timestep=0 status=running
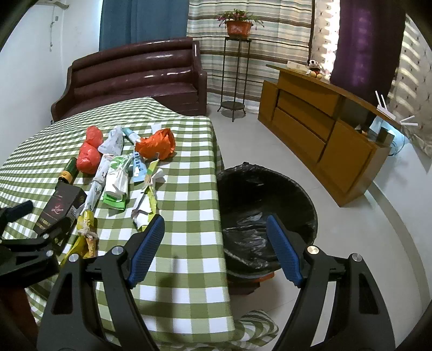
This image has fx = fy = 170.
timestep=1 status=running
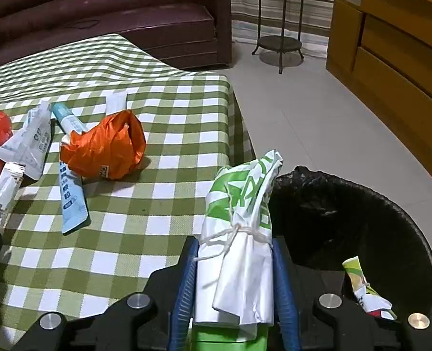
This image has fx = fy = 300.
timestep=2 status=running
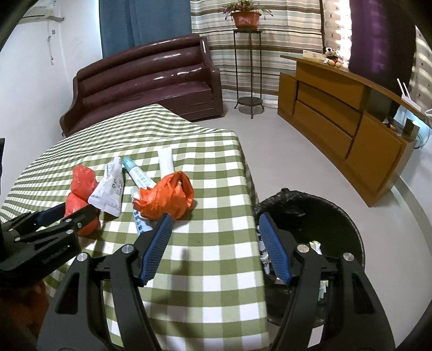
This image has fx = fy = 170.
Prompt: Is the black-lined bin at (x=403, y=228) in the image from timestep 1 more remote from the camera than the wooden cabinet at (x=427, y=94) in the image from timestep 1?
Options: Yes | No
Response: No

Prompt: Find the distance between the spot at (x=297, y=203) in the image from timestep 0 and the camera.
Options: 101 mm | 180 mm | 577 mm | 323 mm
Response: 323 mm

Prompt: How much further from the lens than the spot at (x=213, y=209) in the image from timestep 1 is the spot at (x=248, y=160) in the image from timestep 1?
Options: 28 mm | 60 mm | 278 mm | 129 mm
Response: 278 mm

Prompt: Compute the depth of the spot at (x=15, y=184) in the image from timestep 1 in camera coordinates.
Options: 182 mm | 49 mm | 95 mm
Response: 182 mm

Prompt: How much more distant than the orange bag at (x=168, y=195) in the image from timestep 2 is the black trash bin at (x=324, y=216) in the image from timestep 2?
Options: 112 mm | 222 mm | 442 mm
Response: 112 mm

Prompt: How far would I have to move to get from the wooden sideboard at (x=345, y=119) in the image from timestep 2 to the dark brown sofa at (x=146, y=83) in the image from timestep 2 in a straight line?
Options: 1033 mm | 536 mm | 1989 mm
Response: 1989 mm

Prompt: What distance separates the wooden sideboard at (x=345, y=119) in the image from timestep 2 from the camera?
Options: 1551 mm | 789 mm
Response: 789 mm

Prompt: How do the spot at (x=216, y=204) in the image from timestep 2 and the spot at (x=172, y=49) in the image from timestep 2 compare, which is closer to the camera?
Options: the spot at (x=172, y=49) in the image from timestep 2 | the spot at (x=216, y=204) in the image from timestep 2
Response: the spot at (x=216, y=204) in the image from timestep 2

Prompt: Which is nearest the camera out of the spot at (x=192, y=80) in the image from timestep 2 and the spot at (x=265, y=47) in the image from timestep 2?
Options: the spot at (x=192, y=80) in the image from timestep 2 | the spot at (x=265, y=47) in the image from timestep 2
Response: the spot at (x=265, y=47) in the image from timestep 2

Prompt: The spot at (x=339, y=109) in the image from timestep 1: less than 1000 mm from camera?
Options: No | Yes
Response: No

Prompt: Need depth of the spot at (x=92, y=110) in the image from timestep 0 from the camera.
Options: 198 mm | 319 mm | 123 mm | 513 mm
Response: 513 mm

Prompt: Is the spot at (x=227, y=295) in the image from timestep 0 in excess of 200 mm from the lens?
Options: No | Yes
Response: No

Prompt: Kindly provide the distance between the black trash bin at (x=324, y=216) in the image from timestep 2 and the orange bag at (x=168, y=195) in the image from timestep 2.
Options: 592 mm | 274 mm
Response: 274 mm

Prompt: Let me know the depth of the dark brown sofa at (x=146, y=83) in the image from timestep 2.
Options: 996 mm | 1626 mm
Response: 1626 mm

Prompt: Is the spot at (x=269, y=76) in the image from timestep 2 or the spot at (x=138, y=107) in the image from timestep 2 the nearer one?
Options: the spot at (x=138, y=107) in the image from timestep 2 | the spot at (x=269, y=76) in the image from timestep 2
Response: the spot at (x=138, y=107) in the image from timestep 2

